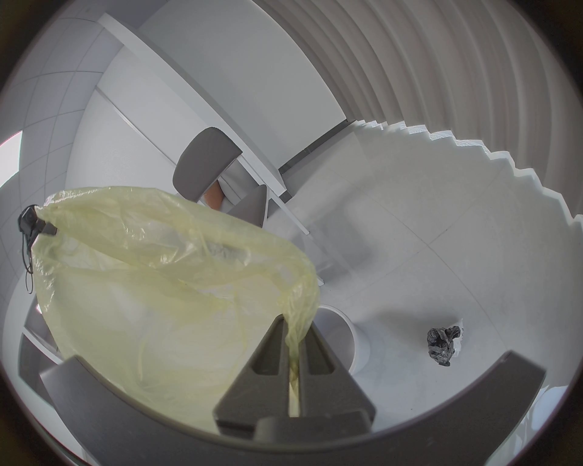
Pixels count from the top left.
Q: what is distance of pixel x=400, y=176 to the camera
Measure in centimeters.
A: 78.1 cm
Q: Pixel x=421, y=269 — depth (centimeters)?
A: 47.2 cm
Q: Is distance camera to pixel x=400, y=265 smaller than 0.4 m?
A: no
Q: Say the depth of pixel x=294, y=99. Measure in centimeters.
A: 146.6 cm
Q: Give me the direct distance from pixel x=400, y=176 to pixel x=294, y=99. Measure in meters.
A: 1.508 m
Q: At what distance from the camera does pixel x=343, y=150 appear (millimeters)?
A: 1402 mm
